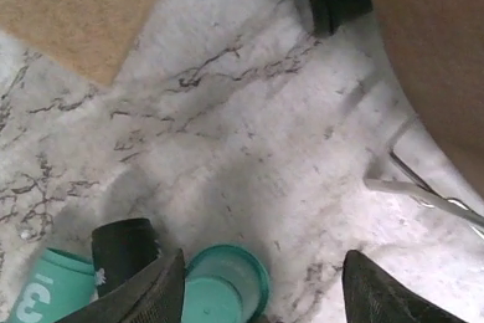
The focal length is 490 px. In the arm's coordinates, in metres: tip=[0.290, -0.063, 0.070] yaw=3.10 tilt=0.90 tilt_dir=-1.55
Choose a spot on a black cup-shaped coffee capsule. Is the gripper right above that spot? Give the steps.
Black cup-shaped coffee capsule: pixel (125, 247)
Going straight down, the gripper lands at: (269, 252)
Error right in the picture ≈ -0.053 m
Error up in the picture ≈ 0.004 m
Picture right, in the arm's axes = (cos(yaw), sin(yaw)) = (cos(3.10), sin(3.10)) = (-0.999, 0.042)
Picture up, in the arm's axes = (-sin(yaw), cos(yaw)) = (-0.042, -0.999)
Move = error right × picture right + error up × picture up = -0.053 × (-0.999, 0.042) + 0.004 × (-0.042, -0.999) = (0.053, -0.006) m
New position = tip + move = (0.290, -0.063) + (0.053, -0.006) = (0.343, -0.069) m
Distance to move = √(0.053² + (-0.006)²) = 0.053 m
Lined up (within 0.02 m)? 0.053 ≥ 0.02, so no
